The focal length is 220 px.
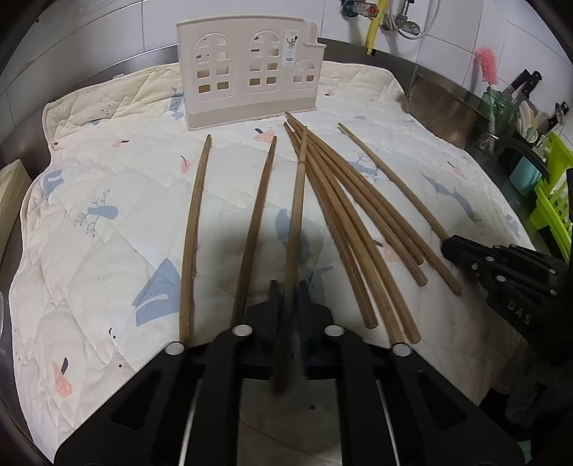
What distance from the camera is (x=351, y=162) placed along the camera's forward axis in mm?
215

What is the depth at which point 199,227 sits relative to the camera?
0.152 m

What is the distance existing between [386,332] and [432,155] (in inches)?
10.76

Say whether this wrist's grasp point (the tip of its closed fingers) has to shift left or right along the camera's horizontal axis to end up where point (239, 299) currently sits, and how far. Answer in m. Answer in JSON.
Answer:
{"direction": "left", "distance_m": 0.028}

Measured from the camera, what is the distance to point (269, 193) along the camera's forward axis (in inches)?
6.96

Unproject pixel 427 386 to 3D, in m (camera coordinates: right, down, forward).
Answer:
(0.043, 0.048, 0.045)

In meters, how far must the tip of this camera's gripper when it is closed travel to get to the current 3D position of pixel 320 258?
0.030

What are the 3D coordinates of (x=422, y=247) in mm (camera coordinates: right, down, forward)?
(106, 13, 152)

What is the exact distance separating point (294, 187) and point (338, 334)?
133 mm

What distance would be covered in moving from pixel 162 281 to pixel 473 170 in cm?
43.6

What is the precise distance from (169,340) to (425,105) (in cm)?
47.9

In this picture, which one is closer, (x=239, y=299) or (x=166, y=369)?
(x=166, y=369)

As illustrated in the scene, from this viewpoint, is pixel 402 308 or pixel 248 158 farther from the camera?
pixel 248 158

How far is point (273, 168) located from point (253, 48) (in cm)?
15.1

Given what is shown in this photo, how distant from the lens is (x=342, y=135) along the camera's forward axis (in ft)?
0.829

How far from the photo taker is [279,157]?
8.21 inches

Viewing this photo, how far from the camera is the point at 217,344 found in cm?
6.6

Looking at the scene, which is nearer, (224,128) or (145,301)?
(145,301)

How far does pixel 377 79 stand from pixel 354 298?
0.495 m

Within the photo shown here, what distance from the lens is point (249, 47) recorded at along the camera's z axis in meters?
0.180

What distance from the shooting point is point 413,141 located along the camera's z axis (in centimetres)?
27.6

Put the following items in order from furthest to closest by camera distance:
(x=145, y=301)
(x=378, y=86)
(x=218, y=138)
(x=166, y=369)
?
(x=378, y=86) > (x=218, y=138) > (x=145, y=301) > (x=166, y=369)

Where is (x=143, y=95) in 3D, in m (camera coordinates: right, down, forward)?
(-0.226, -0.211, 0.237)

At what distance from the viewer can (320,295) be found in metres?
0.127

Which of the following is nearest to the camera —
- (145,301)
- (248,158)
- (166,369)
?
(166,369)

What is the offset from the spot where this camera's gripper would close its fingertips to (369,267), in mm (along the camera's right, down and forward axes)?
(52, -12, 4)

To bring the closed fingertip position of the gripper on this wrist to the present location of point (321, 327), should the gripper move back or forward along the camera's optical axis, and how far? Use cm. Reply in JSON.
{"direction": "back", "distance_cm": 5.0}
